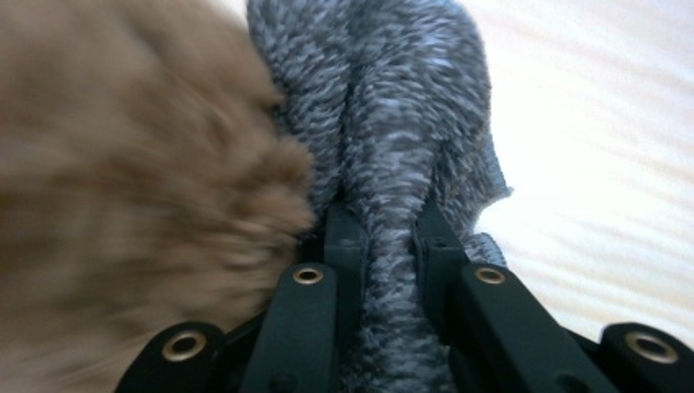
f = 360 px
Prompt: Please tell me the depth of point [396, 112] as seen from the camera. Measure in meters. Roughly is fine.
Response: 0.09 m

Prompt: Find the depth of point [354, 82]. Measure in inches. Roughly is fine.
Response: 4 in

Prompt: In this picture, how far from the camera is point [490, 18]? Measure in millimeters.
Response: 221 mm

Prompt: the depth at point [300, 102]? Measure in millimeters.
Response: 91 mm

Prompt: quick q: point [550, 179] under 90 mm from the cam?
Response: no

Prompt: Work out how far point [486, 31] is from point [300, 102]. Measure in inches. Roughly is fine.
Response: 7 in

